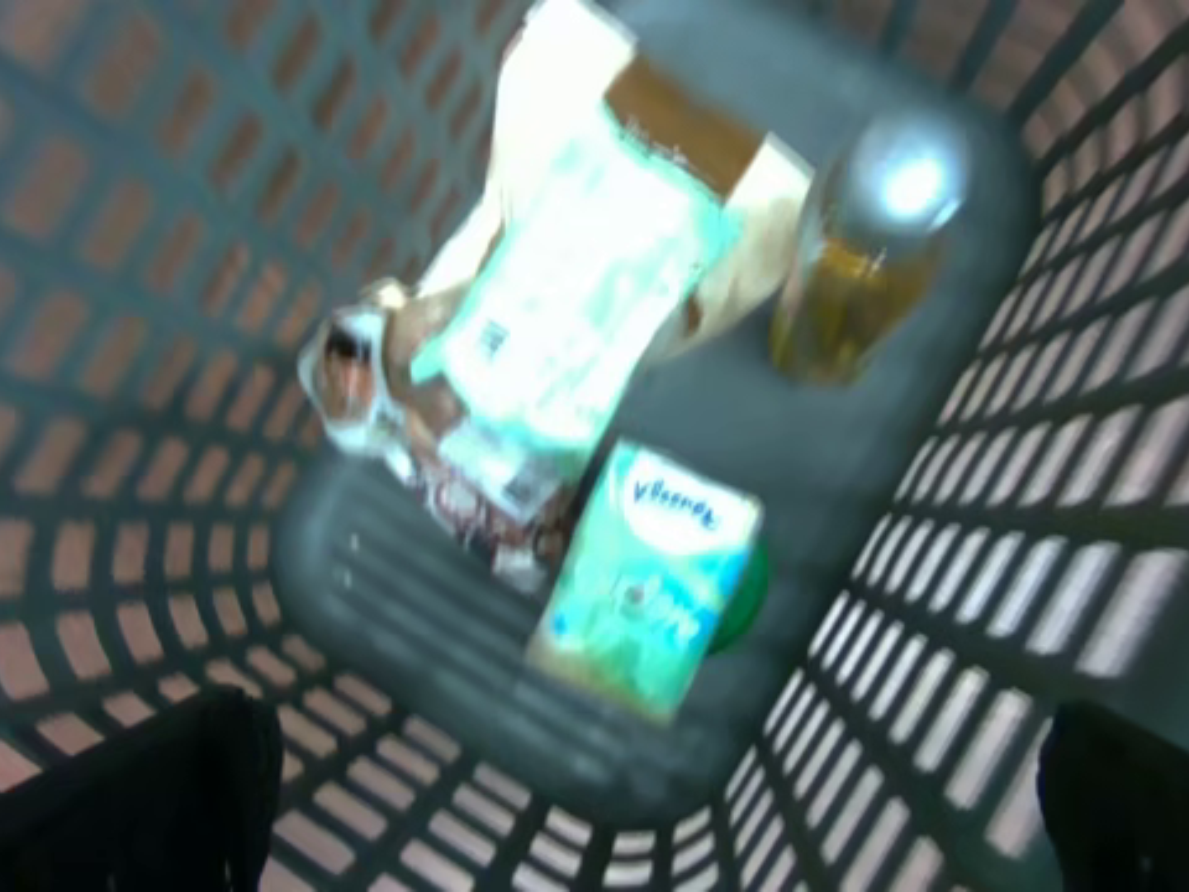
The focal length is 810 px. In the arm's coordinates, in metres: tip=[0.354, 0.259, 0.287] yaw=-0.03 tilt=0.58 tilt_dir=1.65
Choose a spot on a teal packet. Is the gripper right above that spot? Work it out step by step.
Teal packet: at (667, 529)
Going straight down, the gripper lands at: (682, 622)
Gap right in the image ≈ -0.005 m
Gap up in the image ≈ 0.027 m
Image right, in the arm's axes = (cos(yaw), sin(yaw)) = (cos(-0.03), sin(-0.03)) = (1.000, -0.030)
Image up, in the arm's axes = (-sin(yaw), cos(yaw)) = (0.030, 1.000)
Move = gap right * image right + gap up * image up = -0.005 * (1.000, -0.030) + 0.027 * (0.030, 1.000) = (-0.004, 0.027) m
Target = tip + move = (0.354, 0.259) + (-0.004, 0.027) = (0.350, 0.286) m
Distance to move = sqrt((-0.004)^2 + 0.027^2) = 0.027 m
Lined up (within 0.02 m)? 0.027 >= 0.02, so no
